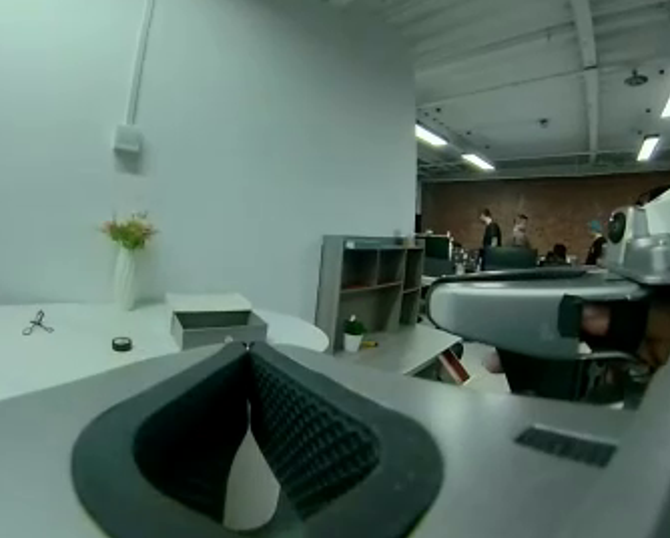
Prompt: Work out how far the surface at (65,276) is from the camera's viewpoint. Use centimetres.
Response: The surface at (65,276) sits about 73.7 centimetres away.

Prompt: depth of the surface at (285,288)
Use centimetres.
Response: The depth is 143.8 centimetres.

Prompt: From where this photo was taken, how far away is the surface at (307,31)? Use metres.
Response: About 1.296 metres from the camera.

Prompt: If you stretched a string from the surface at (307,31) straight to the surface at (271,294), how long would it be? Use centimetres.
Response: Just about 136.9 centimetres.

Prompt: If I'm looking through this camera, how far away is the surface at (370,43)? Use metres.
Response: Close to 1.682 metres.

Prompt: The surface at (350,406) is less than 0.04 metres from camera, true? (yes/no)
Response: No

